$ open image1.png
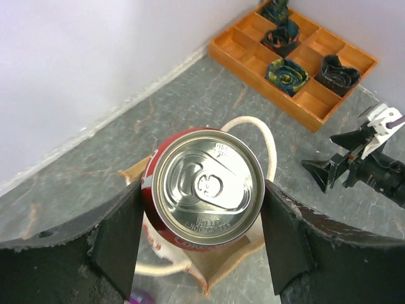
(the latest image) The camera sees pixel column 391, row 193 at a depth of 14.8 inches.
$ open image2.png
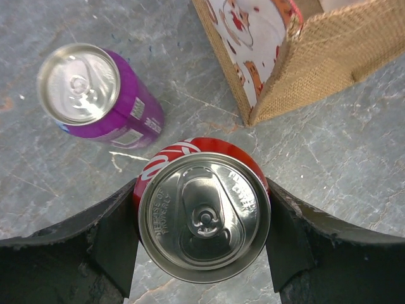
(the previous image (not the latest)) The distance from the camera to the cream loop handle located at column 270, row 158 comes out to 11.8 inches.
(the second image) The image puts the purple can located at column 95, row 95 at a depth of 6.1 inches.
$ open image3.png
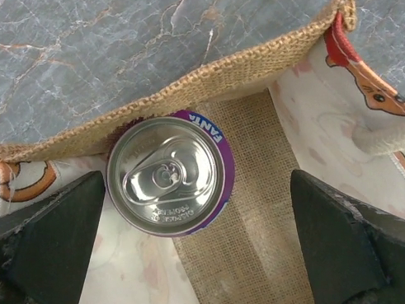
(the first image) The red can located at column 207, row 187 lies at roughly 4.5 inches from the camera.
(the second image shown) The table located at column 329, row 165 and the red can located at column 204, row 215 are 8.0 inches apart.
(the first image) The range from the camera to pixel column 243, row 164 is 4.7 inches.
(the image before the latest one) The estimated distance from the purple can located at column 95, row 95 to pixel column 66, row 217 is 6.7 inches.
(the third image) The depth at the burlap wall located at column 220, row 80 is 4.8 inches.
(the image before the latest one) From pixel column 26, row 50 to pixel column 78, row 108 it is 7.7 inches.
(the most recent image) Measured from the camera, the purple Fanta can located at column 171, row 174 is 5.8 inches away.
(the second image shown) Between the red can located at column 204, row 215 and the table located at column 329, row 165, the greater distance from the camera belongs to the table.
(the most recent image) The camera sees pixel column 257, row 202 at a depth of 10.1 inches.
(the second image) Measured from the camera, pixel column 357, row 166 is 10.0 inches away.
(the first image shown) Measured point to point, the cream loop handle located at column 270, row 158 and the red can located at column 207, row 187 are 7.9 inches apart.
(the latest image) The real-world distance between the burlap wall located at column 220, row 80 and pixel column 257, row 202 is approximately 6.1 inches.
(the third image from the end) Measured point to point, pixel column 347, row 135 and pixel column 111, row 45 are 18.9 inches apart.
